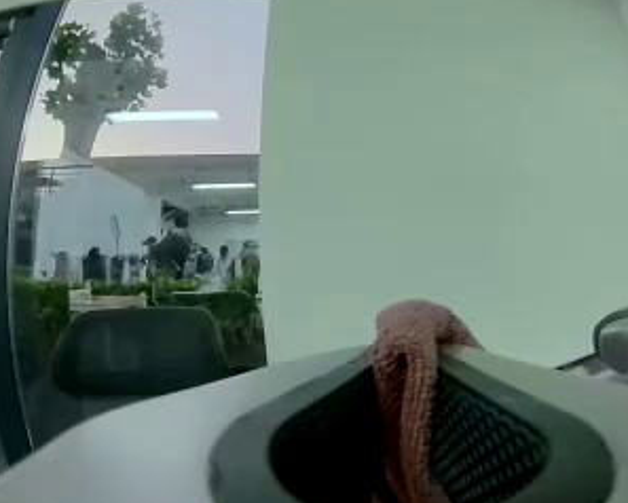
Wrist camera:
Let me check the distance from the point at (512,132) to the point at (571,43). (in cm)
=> 61.2 cm
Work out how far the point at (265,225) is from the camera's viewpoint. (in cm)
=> 75.9 cm
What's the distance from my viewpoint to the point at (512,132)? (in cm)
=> 78.8 cm
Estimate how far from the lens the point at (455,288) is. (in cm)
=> 76.4 cm
